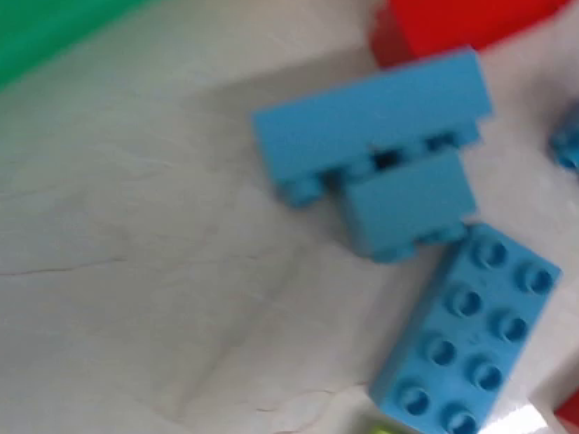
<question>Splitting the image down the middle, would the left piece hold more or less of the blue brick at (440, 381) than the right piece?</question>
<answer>Less.</answer>
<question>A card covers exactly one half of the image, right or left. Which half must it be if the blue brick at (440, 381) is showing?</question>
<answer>Left.</answer>
